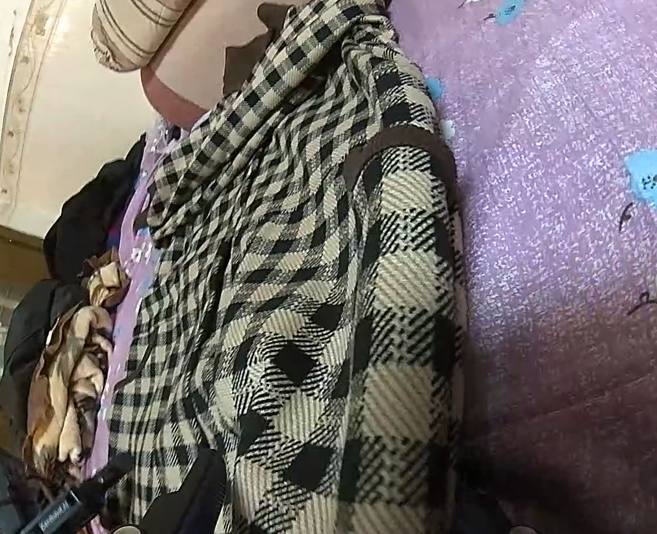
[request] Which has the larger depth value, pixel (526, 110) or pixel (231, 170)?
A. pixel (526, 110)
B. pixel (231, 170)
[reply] B
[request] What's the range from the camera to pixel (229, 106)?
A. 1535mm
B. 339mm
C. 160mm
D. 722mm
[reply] B
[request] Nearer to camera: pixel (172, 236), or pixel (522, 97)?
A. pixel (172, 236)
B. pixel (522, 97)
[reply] B
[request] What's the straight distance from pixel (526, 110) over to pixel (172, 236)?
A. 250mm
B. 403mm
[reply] B
